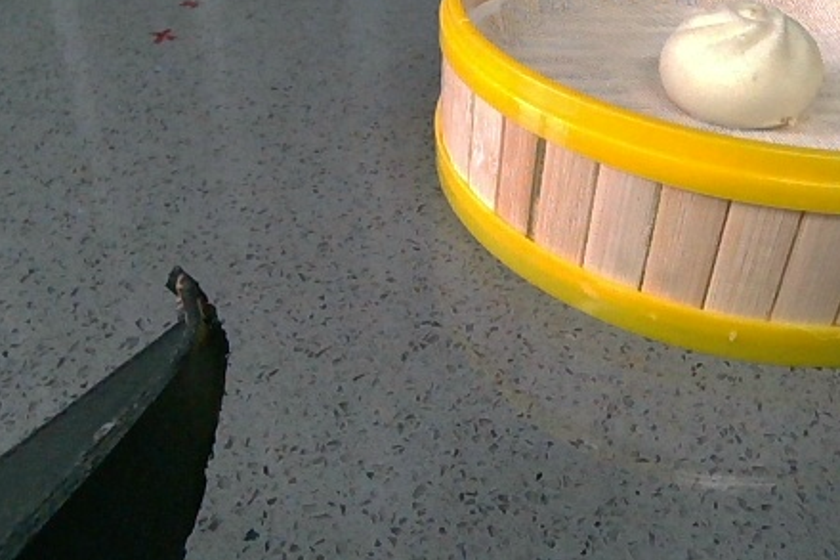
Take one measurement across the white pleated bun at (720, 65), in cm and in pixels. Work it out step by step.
Physical span ~ 5.7 cm
Endpoints: (659, 65), (823, 65)
Span in pixels = 823 - 659 = 164 px
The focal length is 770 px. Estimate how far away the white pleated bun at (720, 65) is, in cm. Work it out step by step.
Depth = focal length * physical span / span in pixels = 770 * 5.7 / 164 = 26.8 cm
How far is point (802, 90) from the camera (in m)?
0.27
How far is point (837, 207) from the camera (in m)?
0.19
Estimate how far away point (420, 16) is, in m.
0.43
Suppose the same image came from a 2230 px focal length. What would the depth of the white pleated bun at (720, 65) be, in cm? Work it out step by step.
Depth = focal length * physical span / span in pixels = 2230 * 5.7 / 164 = 77.5 cm
